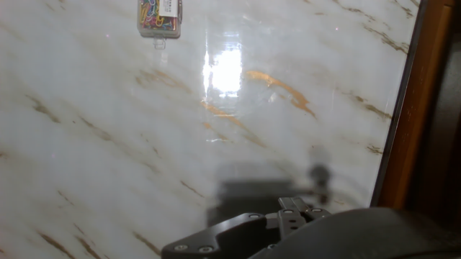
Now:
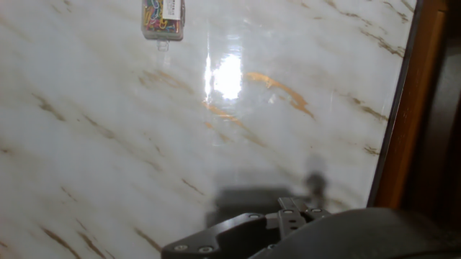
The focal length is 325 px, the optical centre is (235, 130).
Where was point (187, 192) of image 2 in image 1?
[186, 194]
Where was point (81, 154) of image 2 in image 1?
[77, 156]
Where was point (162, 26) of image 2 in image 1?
[158, 23]
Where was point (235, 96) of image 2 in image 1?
[235, 95]
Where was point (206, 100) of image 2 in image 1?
[204, 99]
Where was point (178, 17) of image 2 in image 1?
[175, 14]
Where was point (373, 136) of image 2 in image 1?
[376, 135]
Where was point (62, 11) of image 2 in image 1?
[55, 10]
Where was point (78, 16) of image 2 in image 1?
[71, 15]
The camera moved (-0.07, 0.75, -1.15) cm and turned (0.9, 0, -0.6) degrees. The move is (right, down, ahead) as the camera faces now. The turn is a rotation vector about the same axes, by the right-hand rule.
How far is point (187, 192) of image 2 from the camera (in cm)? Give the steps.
Same point in image 1: (186, 194)
Lens distortion: small
Without the rotation = (186, 194) rotated by (-0.9, 0, 0.6) degrees = (185, 199)
Shift in y = 199 - 192 = 7 px, too small to triangulate
Depth by eye ≈ 44.8 cm
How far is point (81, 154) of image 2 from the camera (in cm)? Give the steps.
Same point in image 1: (77, 156)
Lens distortion: small
Without the rotation = (77, 156) rotated by (-0.9, 0, 0.6) degrees = (76, 159)
Shift in x = 76 - 81 = -5 px, too small to triangulate
Depth by eye ≈ 44.5 cm
